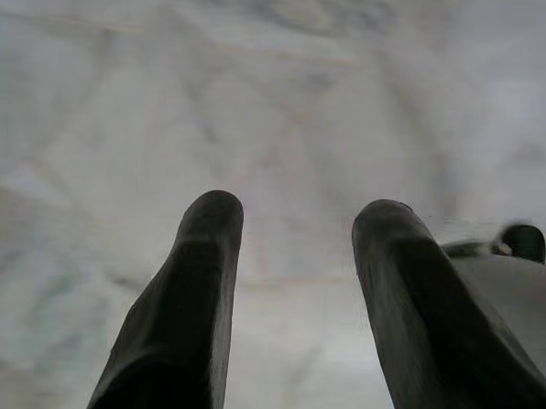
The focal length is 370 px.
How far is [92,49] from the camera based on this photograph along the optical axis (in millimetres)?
796

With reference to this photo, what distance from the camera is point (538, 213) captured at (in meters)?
0.627

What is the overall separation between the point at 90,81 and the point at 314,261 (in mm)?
617

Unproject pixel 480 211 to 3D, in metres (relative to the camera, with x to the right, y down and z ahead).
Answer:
(0.354, 0.013, 0.632)

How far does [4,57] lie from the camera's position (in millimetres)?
811

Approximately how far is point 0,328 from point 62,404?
0.723 ft

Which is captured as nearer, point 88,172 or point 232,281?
point 232,281

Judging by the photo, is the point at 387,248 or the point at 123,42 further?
the point at 123,42

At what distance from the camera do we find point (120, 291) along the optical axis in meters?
0.777

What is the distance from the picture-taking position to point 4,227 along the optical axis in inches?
32.07

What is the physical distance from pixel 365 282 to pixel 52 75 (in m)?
0.929

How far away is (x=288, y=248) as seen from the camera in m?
0.651

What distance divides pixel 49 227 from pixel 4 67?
374mm

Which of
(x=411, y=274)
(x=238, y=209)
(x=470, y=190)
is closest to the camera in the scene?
(x=411, y=274)

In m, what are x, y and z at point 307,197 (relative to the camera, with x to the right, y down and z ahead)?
(0.058, -0.013, 0.643)

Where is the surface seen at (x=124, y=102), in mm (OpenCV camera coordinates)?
(-321, -220, 785)

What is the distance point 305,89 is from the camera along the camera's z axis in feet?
2.087

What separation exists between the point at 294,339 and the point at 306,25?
0.551 metres

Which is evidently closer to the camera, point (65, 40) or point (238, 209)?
point (238, 209)

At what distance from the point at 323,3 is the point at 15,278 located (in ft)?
2.808

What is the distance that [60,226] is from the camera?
0.805 metres

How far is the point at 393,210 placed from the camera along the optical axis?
0.089 metres

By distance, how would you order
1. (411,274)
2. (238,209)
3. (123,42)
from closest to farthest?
1. (411,274)
2. (238,209)
3. (123,42)
